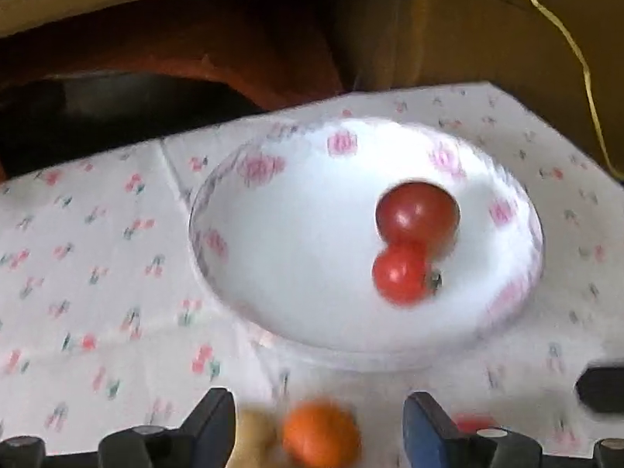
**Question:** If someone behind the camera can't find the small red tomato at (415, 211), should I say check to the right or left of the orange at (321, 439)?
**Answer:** right

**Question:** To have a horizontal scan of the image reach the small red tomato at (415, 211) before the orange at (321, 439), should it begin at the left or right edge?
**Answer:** right

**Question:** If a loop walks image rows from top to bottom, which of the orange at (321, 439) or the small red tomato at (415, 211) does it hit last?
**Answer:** the orange

